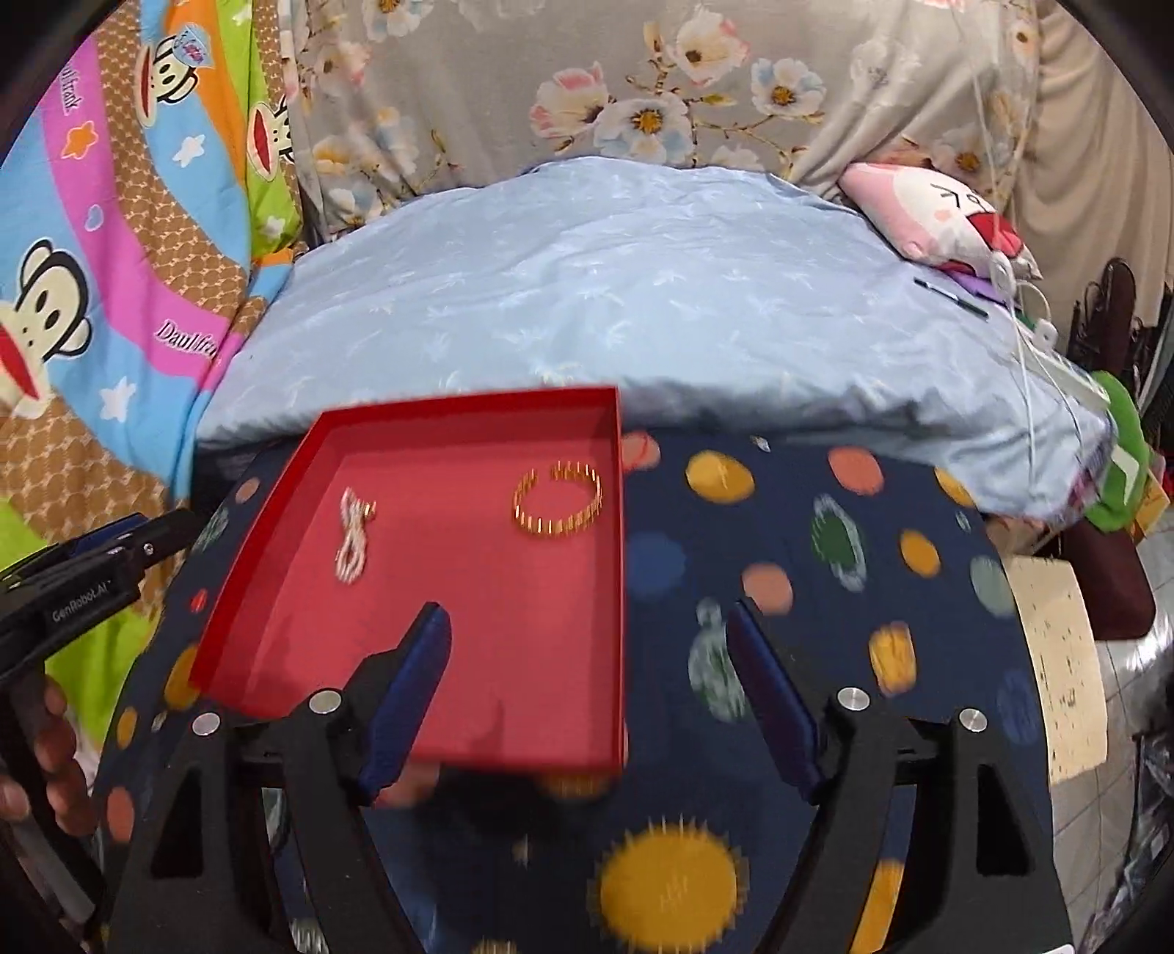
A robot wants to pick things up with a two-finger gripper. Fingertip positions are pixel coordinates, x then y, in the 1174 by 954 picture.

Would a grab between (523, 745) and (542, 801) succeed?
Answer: Yes

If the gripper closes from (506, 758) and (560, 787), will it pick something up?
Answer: No

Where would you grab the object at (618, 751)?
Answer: [[511, 742], [518, 801]]

